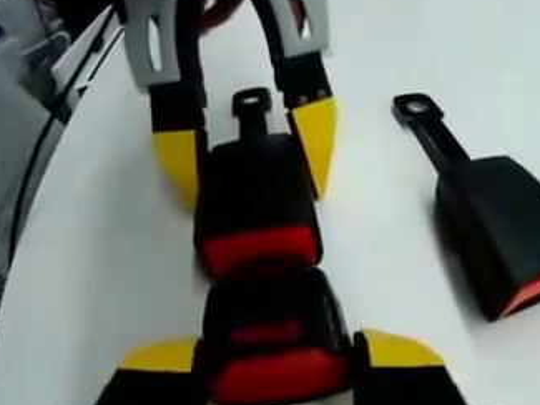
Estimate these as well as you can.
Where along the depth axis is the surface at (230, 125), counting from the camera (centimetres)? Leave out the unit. 22.6
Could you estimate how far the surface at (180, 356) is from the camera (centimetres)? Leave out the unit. 9.3
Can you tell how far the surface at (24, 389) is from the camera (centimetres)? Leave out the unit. 12.0
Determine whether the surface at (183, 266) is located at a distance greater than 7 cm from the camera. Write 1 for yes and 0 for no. 1
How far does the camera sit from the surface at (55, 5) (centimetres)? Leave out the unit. 81.2
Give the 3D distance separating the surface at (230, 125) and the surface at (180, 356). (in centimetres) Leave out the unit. 16.4
